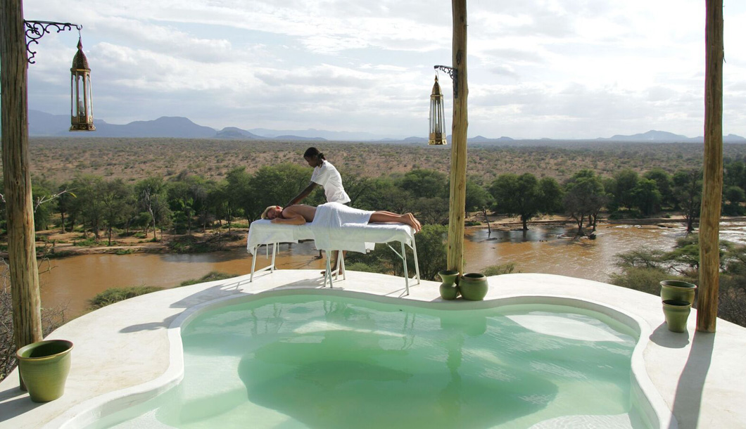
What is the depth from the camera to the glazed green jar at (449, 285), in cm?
452.7
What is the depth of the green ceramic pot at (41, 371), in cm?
265.0
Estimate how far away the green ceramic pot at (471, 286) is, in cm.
446.9
